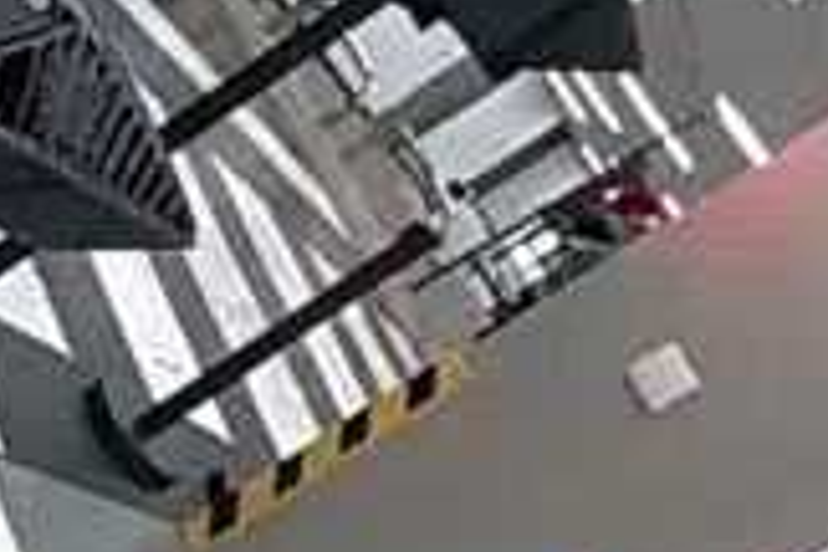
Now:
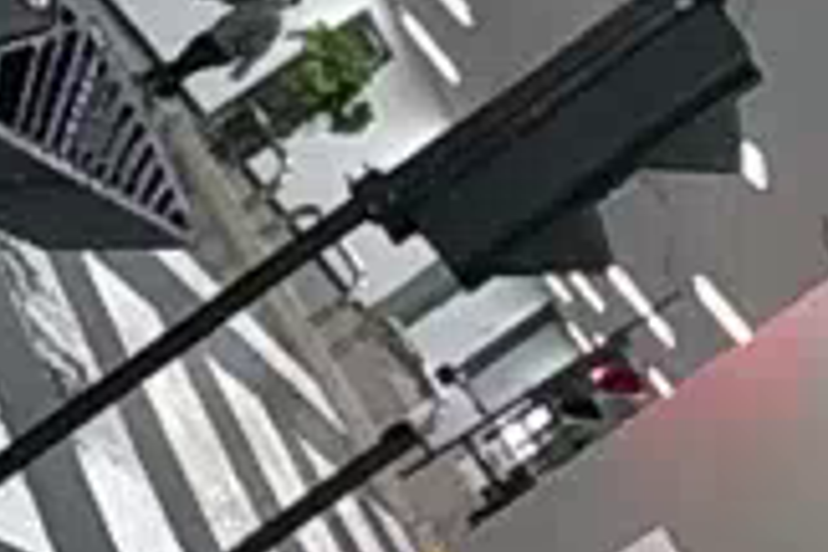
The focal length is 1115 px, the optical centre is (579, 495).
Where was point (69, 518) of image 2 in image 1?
[81, 312]
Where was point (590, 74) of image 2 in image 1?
out of view
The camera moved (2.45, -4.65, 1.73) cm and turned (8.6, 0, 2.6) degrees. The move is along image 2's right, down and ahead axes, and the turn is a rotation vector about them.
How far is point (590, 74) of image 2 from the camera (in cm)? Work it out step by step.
Match in image 1: out of view, so can't triangulate
Estimated depth ~ 211.7 cm
